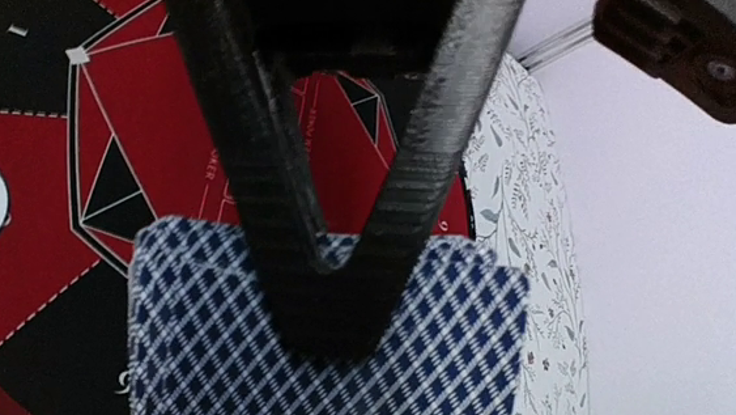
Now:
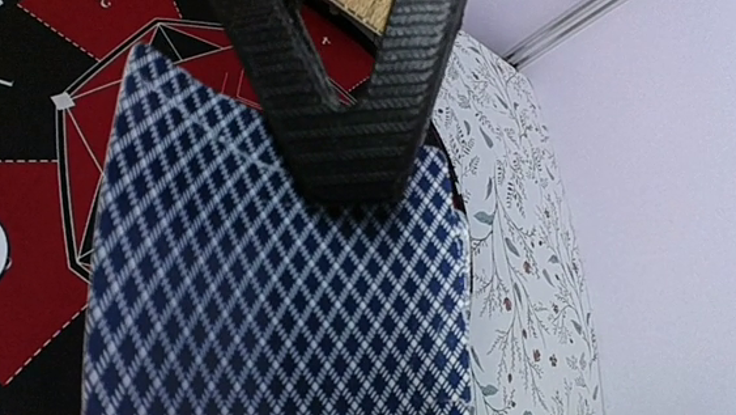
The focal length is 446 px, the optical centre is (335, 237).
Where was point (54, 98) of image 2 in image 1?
[68, 52]
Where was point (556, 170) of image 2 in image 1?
[560, 176]
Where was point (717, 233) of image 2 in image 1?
[715, 253]
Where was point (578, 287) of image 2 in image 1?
[573, 294]
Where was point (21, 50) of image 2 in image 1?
[38, 0]
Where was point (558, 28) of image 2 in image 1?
[574, 35]
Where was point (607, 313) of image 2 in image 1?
[600, 322]
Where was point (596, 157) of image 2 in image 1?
[601, 167]
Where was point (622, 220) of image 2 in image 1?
[622, 231]
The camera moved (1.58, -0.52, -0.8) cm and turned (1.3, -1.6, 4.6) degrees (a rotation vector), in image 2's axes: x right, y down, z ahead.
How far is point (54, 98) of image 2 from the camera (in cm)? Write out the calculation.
Match in image 1: (68, 52)
Lens distortion: too large to triangulate
Estimated depth ≈ 24.2 cm
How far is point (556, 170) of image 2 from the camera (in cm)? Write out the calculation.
Match in image 1: (560, 176)
Lens distortion: too large to triangulate
Estimated depth ≈ 65.1 cm
